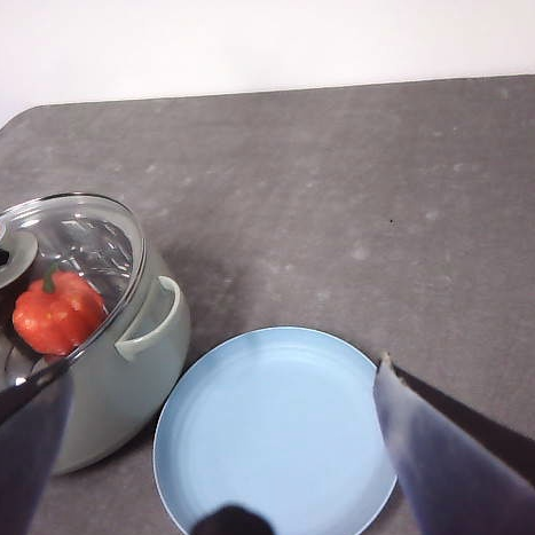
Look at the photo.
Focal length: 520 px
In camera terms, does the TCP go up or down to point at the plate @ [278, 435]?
down

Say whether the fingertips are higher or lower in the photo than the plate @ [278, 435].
higher

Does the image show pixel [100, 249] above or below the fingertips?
above

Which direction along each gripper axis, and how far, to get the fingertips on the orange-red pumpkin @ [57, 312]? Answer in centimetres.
left 14.8 cm, down 12.7 cm and forward 30.4 cm

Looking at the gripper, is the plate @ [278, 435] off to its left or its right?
right

